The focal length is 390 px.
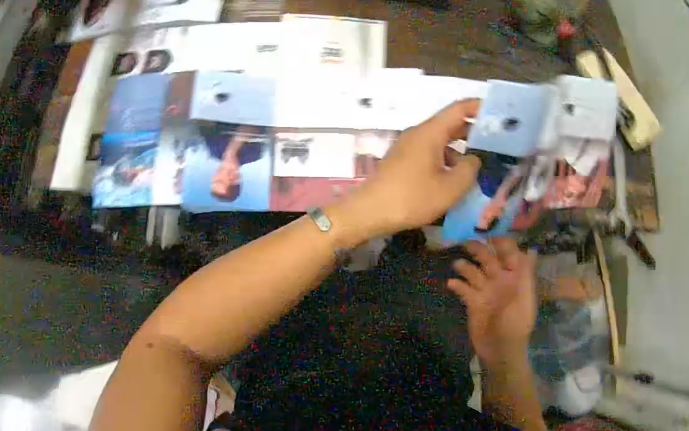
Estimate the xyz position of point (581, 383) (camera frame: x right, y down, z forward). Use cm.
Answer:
(61.8, 42.3, 78.0)

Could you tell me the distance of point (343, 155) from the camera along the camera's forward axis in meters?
0.47

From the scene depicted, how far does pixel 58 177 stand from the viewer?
17.52 inches

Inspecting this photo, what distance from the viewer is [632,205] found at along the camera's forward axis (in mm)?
482

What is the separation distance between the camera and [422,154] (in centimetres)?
31.2

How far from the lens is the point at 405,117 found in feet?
1.55

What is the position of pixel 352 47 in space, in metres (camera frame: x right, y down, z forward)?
(0.013, -0.241, 0.512)

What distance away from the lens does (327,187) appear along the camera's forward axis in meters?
0.47

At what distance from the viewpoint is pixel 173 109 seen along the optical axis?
461mm

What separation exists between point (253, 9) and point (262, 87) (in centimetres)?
15.8

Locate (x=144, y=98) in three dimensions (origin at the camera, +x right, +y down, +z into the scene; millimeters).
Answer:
(-276, -166, 464)

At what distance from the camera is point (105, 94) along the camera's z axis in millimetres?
466

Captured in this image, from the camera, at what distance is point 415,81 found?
48.3 cm
